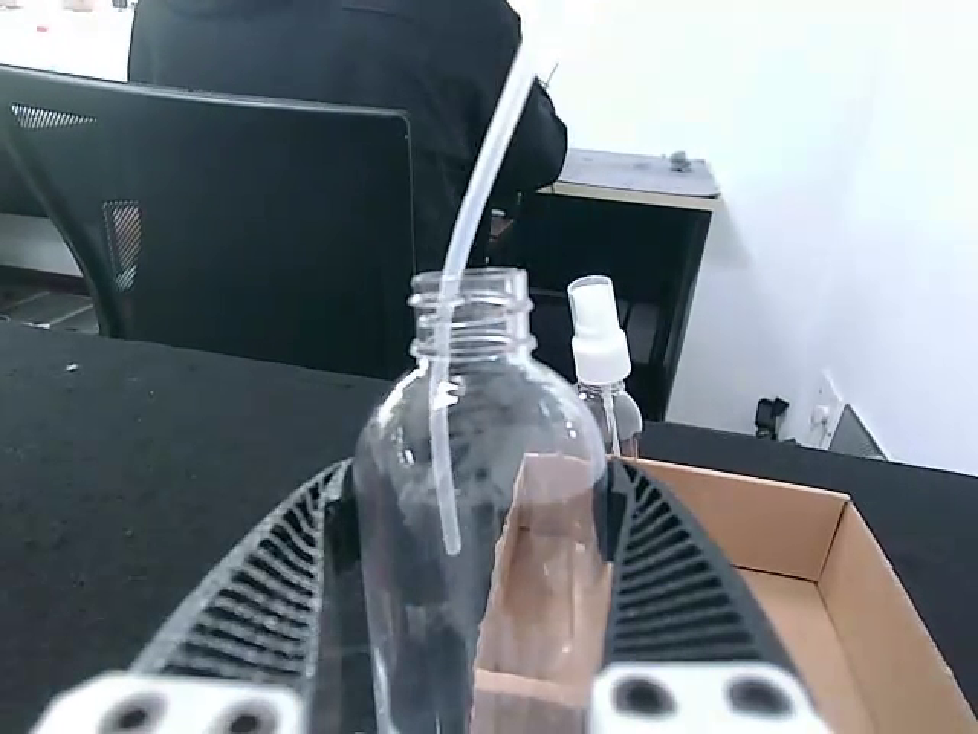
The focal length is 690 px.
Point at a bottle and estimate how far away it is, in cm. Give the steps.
Position in the image: (599, 344)
Edges: (577, 374), (629, 363)
Size in the image = √((629 − 577)² + (374 − 363)²) = 53 px
Physical size ≈ 2.3 cm
Depth = focal length × physical size ÷ size in the image = 690 × 2.3 ÷ 53 = 29.9 cm
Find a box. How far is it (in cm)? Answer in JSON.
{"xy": [810, 558], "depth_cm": 34.2}
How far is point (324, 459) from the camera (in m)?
0.429
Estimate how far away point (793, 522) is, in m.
0.338
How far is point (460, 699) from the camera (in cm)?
12.1
